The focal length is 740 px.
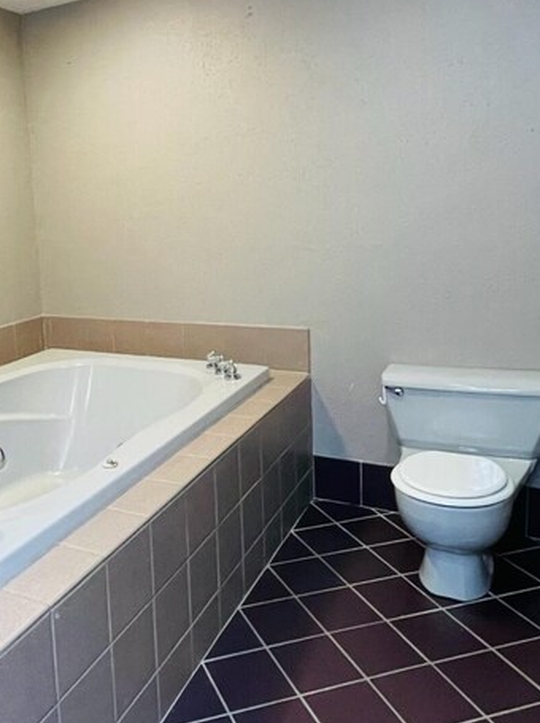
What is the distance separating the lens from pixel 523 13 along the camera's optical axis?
253 centimetres

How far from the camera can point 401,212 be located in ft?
9.10

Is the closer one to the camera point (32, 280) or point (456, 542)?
point (456, 542)

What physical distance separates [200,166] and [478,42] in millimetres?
1092

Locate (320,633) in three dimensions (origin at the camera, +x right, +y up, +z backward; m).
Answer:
(0.15, -0.82, -2.20)

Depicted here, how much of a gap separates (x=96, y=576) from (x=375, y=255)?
1.74 m

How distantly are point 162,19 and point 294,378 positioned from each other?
58.8 inches

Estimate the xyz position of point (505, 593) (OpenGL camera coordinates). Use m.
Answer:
(0.76, -0.76, -2.42)

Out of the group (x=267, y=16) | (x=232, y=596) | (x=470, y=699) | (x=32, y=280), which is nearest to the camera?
(x=470, y=699)

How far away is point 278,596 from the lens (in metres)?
2.40

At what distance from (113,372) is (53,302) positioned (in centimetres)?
60

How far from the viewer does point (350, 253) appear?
2.88 m

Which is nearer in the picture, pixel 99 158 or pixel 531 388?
pixel 531 388

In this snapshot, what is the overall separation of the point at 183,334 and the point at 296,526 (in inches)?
37.7

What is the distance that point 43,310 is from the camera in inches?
137

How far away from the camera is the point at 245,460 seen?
2.39 metres

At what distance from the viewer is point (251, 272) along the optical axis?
305 centimetres

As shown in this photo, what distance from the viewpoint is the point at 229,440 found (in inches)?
90.6

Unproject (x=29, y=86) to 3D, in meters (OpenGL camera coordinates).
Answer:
(-1.06, 1.20, -3.32)

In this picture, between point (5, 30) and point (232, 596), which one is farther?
point (5, 30)

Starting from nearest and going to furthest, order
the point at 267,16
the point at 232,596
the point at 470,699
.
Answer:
the point at 470,699 → the point at 232,596 → the point at 267,16

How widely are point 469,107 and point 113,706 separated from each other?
217 cm

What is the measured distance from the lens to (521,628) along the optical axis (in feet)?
7.31
